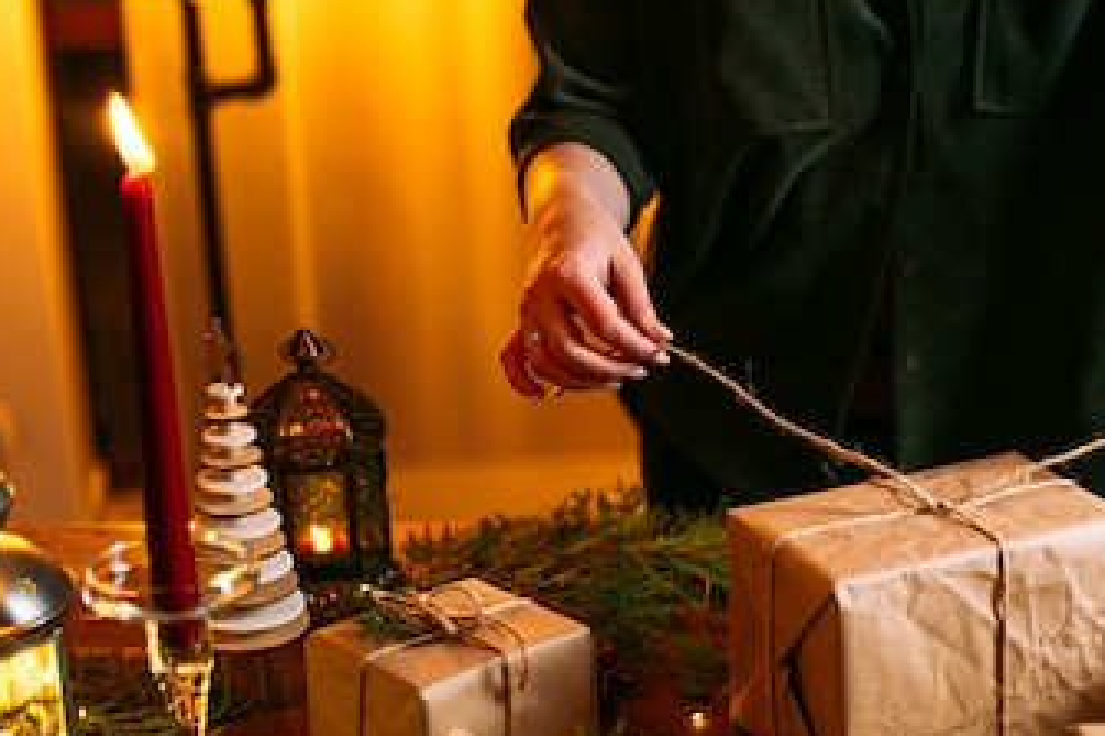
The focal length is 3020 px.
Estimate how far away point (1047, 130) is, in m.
2.410
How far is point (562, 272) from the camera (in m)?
1.931
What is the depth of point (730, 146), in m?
2.334
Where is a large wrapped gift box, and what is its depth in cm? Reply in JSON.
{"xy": [931, 622], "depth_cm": 183.6}
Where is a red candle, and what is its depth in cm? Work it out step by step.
Position in the image: (156, 377)
Opposite edges: (117, 94), (176, 608)
Size in pixels = √((176 - 117)² + (608 - 94)²) = 517 px
Physical size ≈ 29.5 cm
Distance from the camera = focal length · physical size / size in pixels = 3020 · 29.5 / 517 = 172.3 cm
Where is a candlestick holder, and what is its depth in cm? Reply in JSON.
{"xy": [173, 625], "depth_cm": 174.0}
